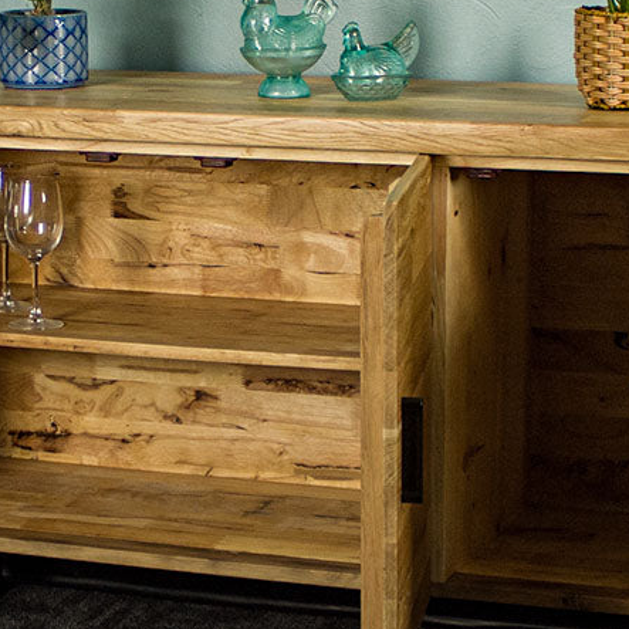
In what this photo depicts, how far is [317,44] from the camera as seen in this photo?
2.80m

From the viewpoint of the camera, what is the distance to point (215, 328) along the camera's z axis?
294cm

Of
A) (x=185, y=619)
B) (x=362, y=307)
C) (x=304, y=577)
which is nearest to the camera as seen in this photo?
(x=362, y=307)

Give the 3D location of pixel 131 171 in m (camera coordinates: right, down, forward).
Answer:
(-0.33, -0.26, 3.23)

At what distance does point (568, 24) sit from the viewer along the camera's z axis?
3058 mm

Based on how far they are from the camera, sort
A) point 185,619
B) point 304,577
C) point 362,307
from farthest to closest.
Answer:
point 185,619 → point 304,577 → point 362,307

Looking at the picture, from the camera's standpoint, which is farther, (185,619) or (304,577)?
(185,619)

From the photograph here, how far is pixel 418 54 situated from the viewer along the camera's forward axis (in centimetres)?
314

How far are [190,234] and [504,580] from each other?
0.87 m

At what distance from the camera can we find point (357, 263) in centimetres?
313

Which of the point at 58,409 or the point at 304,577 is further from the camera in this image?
the point at 58,409

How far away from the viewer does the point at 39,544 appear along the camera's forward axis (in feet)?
9.50

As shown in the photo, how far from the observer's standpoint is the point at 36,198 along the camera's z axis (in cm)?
287

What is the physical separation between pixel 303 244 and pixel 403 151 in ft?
1.91

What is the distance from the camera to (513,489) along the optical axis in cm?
311

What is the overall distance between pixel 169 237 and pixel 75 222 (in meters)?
0.18

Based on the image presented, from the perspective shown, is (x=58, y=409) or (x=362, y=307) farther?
(x=58, y=409)

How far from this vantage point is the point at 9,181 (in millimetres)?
2874

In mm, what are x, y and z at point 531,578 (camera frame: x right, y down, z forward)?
(334, 407, 2786)

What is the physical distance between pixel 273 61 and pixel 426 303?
0.47m

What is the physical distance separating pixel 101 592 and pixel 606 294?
1.10m

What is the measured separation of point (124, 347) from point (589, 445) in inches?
34.6

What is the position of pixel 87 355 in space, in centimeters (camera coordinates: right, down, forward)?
(-42, 8, 333)
